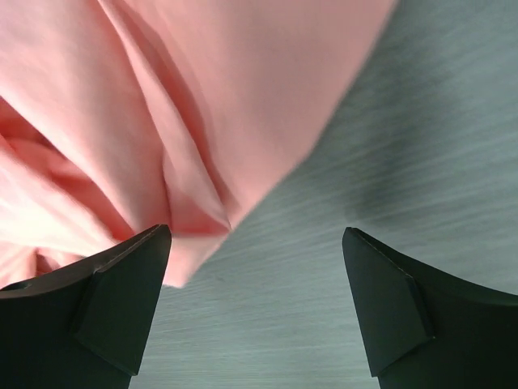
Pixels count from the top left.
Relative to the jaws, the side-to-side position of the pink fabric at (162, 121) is 4.5 cm left.
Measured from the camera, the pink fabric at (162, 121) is 15.2 cm away.
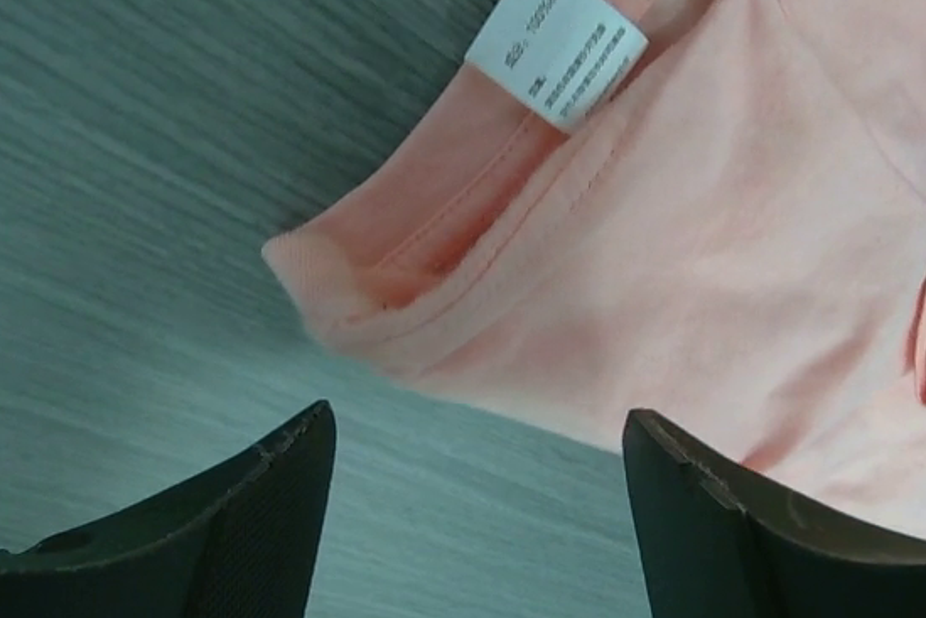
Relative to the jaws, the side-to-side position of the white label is 1.5 cm right.
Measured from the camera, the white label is 13.2 cm away.
